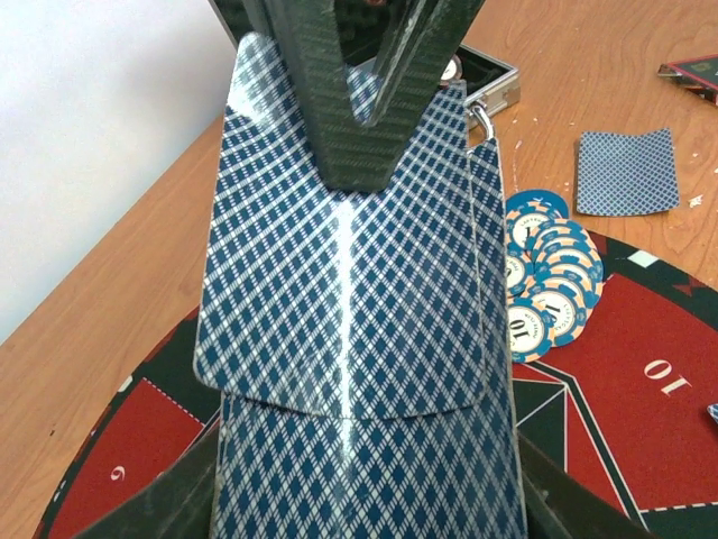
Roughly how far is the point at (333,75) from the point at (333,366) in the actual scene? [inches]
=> About 2.3 inches
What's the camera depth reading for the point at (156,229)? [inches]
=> About 20.0 inches
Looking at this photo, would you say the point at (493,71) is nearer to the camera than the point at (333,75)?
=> No
